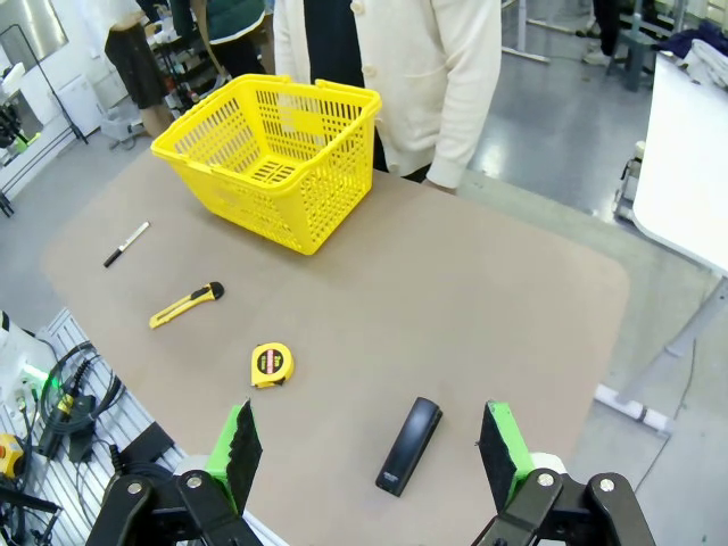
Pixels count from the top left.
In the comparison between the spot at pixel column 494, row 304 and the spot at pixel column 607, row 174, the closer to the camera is the spot at pixel column 494, row 304.
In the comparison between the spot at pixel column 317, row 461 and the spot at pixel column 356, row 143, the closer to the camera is the spot at pixel column 317, row 461.
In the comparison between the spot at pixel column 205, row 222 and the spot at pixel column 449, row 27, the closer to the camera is the spot at pixel column 449, row 27.
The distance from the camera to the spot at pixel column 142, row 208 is 84.6 cm.
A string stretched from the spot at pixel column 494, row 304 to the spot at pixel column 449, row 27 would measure 43.8 cm.
